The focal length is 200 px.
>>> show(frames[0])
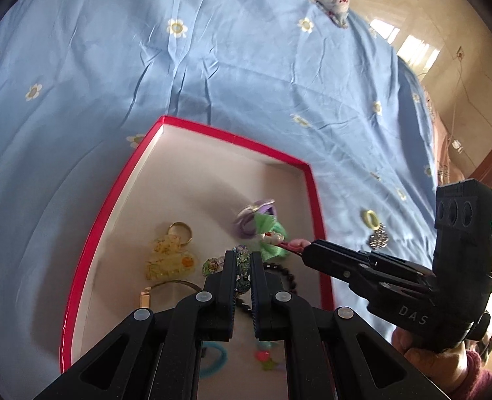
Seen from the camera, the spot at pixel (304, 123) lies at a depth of 39.2 centimetres.
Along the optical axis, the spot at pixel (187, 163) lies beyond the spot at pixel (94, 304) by 12.0 centimetres.
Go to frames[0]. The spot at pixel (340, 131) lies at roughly 44.1 centimetres from the camera.
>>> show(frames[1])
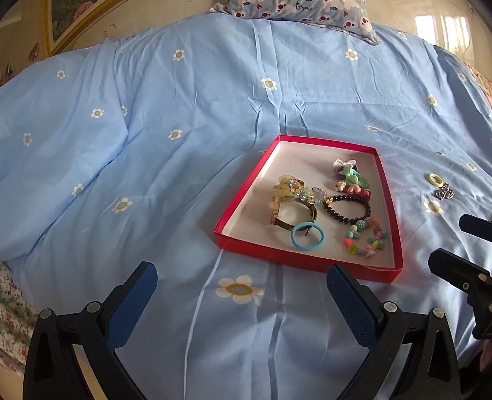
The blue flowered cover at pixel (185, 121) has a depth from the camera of 59.9 centimetres.
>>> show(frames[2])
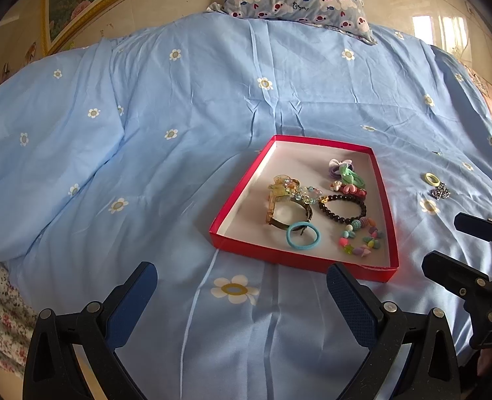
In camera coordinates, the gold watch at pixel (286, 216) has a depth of 26.7 centimetres.
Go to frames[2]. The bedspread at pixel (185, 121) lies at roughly 59.4 centimetres from the camera.
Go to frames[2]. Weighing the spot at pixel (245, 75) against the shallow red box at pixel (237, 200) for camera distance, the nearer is the shallow red box at pixel (237, 200).
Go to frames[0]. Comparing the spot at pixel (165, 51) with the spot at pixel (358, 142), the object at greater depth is the spot at pixel (358, 142).
